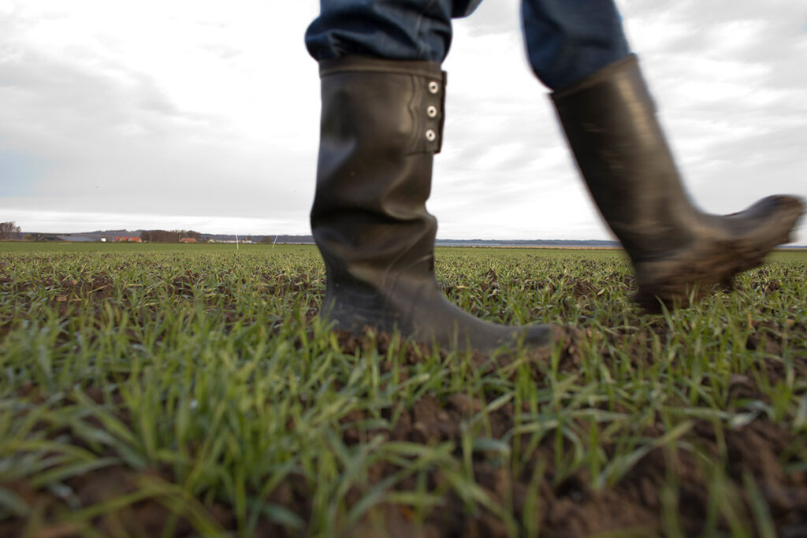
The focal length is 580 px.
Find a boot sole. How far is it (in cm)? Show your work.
Position in the image: (706, 266)
Opposite edges: (635, 300), (803, 211)
Size in pixels = √((803 - 635)² + (300 - 211)²) = 190 px
Physical size ≈ 24.4 cm
Depth = focal length · physical size / size in pixels = 580 · 24.4 / 190 = 74.5 cm
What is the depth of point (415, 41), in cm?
61.0
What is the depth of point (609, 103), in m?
0.68
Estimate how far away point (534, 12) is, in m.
0.69
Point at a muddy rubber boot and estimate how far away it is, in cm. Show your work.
Position in the image: (388, 206)
Opposite edges: (355, 57), (419, 339)
Size in pixels = √((419 - 355)² + (339 - 57)²) = 289 px
Physical size ≈ 32.4 cm
Depth = focal length · physical size / size in pixels = 580 · 32.4 / 289 = 65.0 cm
